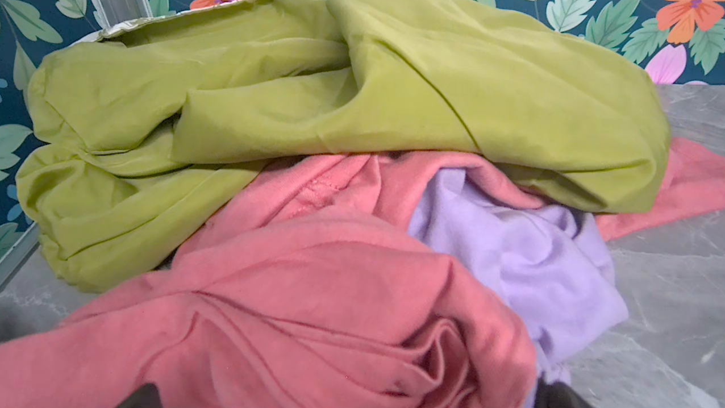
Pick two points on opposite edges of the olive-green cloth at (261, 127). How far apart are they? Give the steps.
Actual size ≈ 40.3 cm
Endpoints: (24, 162), (644, 72)
Apparent size = √((644 − 24)² + (162 − 72)²) = 626 px
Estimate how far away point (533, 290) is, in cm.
17.3
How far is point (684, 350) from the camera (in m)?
0.193
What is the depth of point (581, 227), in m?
0.211
